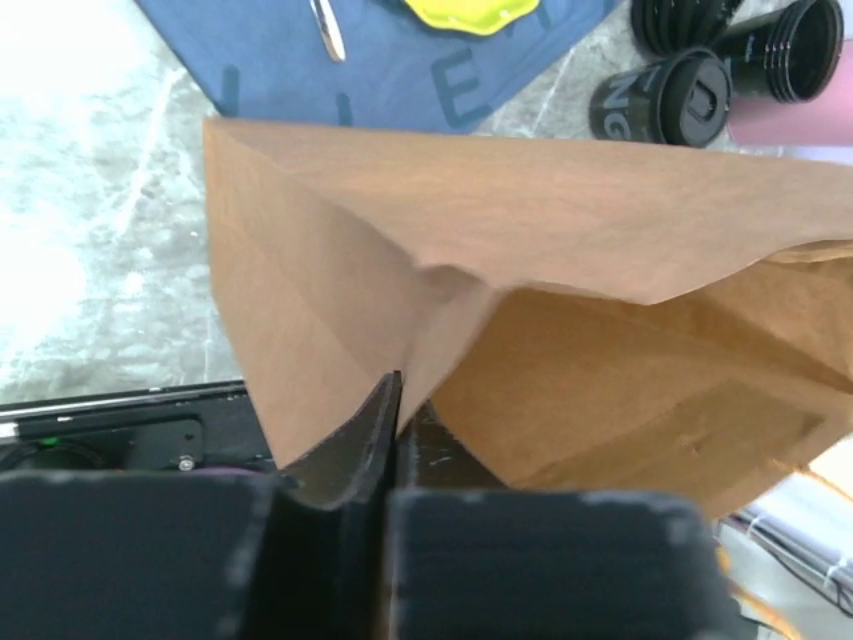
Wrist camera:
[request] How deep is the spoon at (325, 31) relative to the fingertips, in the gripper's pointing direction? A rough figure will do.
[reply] 31 centimeters
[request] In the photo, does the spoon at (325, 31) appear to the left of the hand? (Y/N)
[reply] Y
